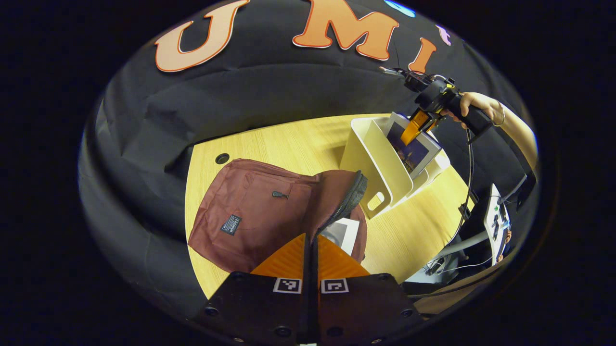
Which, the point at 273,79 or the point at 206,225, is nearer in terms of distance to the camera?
the point at 206,225

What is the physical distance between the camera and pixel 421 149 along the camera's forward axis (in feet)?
0.950

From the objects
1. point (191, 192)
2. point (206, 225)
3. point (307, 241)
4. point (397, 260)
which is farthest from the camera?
point (191, 192)

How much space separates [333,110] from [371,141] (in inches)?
10.93

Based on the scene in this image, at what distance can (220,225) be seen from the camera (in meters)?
0.272

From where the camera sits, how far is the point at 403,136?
32.6cm

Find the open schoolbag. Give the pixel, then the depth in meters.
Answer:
(260, 206), 0.317 meters

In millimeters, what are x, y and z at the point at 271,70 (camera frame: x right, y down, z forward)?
(-103, -347, 340)

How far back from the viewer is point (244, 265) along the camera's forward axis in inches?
9.14

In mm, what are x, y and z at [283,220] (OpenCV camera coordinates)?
(-51, 107, 308)

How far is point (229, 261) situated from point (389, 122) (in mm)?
542

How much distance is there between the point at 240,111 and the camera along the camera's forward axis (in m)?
0.460

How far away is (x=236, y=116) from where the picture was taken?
1.559 feet

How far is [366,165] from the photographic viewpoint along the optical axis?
35.8cm

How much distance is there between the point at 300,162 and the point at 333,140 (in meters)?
0.186

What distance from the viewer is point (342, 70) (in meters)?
0.386

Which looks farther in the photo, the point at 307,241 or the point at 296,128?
the point at 296,128

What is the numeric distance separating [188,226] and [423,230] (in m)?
0.754
